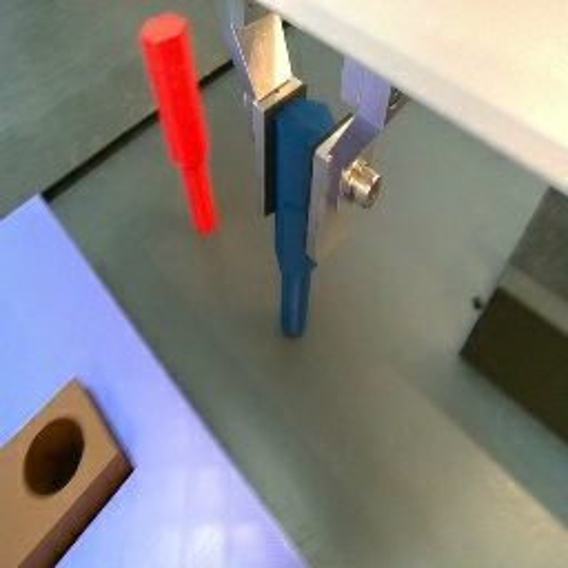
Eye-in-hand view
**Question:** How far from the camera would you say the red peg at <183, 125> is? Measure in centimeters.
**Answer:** Approximately 18.6 centimeters.

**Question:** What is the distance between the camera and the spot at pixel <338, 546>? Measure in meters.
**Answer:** Approximately 0.150 meters.

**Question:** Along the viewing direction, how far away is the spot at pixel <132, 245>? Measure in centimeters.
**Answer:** Approximately 23.8 centimeters.

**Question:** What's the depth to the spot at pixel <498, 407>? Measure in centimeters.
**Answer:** Approximately 17.5 centimeters.

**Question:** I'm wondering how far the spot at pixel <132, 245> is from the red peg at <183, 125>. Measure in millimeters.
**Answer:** Approximately 84 millimeters.

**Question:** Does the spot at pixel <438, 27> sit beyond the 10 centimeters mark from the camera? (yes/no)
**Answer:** No.

